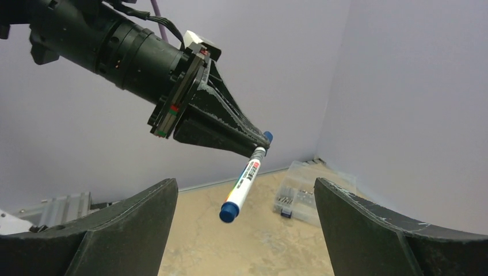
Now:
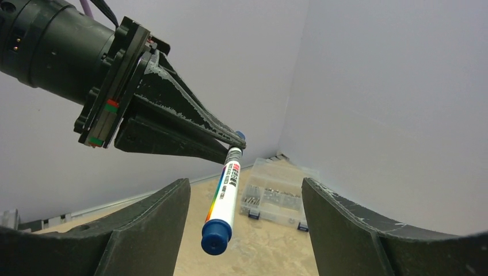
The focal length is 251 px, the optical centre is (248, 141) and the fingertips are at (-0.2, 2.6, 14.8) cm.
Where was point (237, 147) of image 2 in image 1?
[262, 147]
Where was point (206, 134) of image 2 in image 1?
[238, 135]
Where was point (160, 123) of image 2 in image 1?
[205, 125]
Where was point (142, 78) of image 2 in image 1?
[195, 93]
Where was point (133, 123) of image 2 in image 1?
[187, 123]
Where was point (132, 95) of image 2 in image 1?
[187, 104]
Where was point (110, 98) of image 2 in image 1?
[173, 104]
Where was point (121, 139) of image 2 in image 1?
[177, 133]
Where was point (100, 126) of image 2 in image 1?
[165, 123]
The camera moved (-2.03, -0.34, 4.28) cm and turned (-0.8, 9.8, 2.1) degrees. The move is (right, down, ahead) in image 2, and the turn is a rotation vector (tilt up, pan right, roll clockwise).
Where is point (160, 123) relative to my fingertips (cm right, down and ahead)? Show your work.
Match in image 1: (205, 125)
Lens distortion: small
Corrected for the turn = (205, 125) rotated by (0.8, -9.8, -2.1) degrees = (158, 123)
Disparity in x = 158 - 160 = -2 px, too small to triangulate
Estimated depth ≈ 15.7 cm
Right of the camera = (x - centre x) × depth / focal length = (160 - 248) × 15.7 / 251 = -5.5 cm
Down from the camera = (y - centre y) × depth / focal length = (123 - 141) × 15.7 / 251 = -1.1 cm
Offset = (right, down, depth) - fingertips = (-5.5, -1.1, 15.7) - (-0.2, 2.6, 14.8) = (-5.3, -3.7, 0.9) cm
Between the fingers? no
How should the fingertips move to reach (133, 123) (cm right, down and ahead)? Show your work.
Match in image 1: (187, 123)
Lens distortion: small
Corrected for the turn = (187, 123) rotated by (0.8, -9.8, -2.1) degrees = (138, 121)
Disparity in x = 138 - 133 = 5 px, too small to triangulate
Estimated depth ≈ 14.9 cm
Right of the camera = (x - centre x) × depth / focal length = (133 - 248) × 14.9 / 251 = -6.8 cm
Down from the camera = (y - centre y) × depth / focal length = (123 - 141) × 14.9 / 251 = -1.1 cm
Offset = (right, down, depth) - fingertips = (-6.8, -1.1, 14.9) - (-0.2, 2.6, 14.8) = (-6.6, -3.7, 0.1) cm
Between the fingers? no
